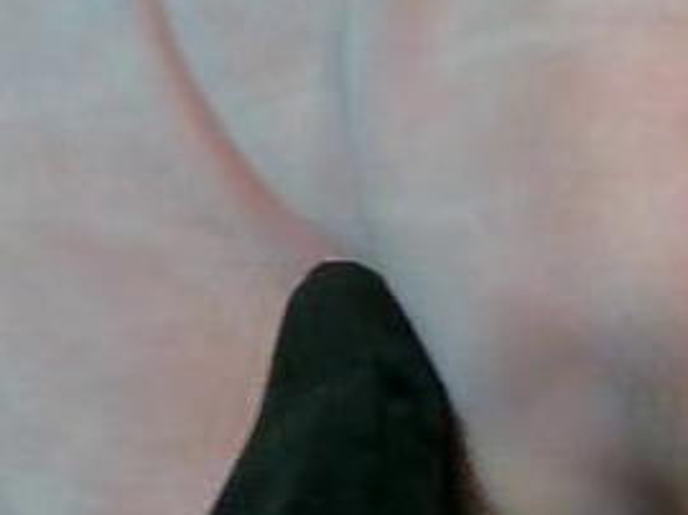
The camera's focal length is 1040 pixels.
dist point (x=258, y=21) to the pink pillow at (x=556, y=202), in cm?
Straight line: 4.7 centimeters.

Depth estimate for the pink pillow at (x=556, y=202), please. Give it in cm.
6.3 centimeters from the camera.

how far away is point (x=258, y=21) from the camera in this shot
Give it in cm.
Approximately 10.0 centimeters.

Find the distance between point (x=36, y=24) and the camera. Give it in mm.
Maybe 128 millimeters.

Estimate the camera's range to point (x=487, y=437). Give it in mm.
67 millimeters from the camera.

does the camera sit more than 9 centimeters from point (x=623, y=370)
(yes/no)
No.

